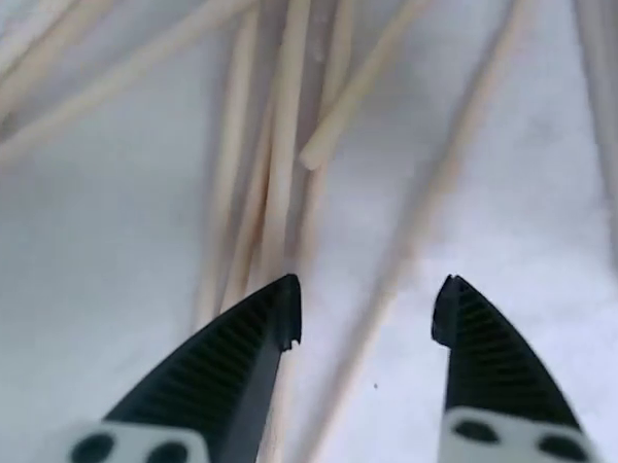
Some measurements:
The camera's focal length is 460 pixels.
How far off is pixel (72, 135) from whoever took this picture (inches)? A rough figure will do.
Around 5 inches
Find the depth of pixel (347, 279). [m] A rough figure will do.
Around 0.14 meters
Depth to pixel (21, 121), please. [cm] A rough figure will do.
Around 12 centimeters
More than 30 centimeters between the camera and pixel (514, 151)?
No
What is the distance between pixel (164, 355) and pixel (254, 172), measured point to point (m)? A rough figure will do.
Around 0.06 meters
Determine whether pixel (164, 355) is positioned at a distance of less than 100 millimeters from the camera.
No
